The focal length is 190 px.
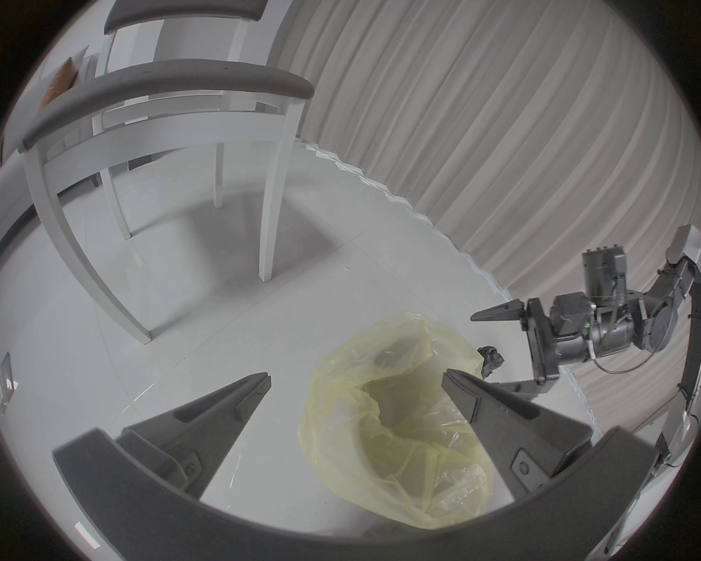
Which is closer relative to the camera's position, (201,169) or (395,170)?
(201,169)

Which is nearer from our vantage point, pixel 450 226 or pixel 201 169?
pixel 201 169

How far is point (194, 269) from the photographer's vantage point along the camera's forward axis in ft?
1.365

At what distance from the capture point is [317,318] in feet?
1.597

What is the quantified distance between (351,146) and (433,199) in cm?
67.8

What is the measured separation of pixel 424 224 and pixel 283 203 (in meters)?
0.881

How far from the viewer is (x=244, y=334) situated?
1.267 ft

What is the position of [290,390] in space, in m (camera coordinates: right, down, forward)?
(-0.126, 0.232, 0.357)

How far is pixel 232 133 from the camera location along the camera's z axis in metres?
0.169

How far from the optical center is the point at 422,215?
119.0 cm

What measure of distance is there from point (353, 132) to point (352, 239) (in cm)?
91.1

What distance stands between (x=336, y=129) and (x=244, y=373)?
5.044ft

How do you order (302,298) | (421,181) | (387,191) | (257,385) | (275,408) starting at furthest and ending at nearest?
(387,191), (421,181), (302,298), (275,408), (257,385)

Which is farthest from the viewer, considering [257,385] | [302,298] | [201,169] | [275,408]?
[201,169]

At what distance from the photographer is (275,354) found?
39.0 centimetres

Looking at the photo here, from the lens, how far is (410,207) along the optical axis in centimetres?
121.4

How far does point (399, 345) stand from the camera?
0.810 feet

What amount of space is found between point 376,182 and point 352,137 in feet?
1.189

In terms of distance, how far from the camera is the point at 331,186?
98.5 centimetres

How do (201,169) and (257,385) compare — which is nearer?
(257,385)

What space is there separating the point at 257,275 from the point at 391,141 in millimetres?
1153

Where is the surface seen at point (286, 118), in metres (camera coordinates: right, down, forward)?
(-0.089, -0.227, 0.205)

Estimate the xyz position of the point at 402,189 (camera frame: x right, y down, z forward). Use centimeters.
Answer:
(35.4, -61.6, 117.1)
